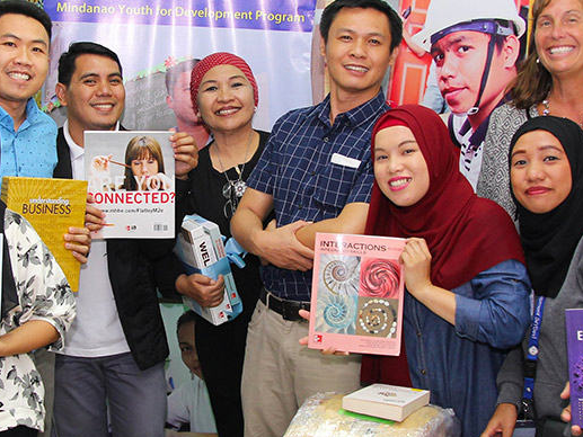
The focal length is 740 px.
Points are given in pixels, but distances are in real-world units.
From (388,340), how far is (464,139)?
5.64 feet

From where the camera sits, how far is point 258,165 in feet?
10.1

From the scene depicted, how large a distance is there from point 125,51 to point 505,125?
1961 mm

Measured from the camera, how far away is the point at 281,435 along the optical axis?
290 cm

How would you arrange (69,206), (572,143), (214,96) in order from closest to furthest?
(572,143), (69,206), (214,96)

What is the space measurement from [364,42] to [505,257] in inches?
44.1

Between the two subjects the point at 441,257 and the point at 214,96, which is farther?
the point at 214,96

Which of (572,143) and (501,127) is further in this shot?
(501,127)

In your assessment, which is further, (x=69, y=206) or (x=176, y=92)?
(x=176, y=92)

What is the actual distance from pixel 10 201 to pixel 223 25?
1.73 metres

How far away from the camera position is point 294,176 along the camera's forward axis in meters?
2.90

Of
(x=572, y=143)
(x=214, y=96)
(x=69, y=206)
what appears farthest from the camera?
(x=214, y=96)

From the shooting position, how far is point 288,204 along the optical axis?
290 centimetres

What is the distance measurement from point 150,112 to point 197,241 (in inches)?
44.1

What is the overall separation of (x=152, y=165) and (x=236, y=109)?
527 mm

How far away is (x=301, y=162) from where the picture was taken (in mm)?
2911

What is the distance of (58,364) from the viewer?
3141mm

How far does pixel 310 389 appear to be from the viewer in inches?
109

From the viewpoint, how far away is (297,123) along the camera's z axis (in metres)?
3.06

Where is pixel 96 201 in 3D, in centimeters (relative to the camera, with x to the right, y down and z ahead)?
(-79, -7, 296)

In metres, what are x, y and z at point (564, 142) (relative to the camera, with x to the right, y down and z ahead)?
(0.81, -0.23, 2.31)

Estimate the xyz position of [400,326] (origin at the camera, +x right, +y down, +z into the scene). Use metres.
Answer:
(0.33, 0.33, 2.28)

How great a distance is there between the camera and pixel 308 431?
2008 millimetres
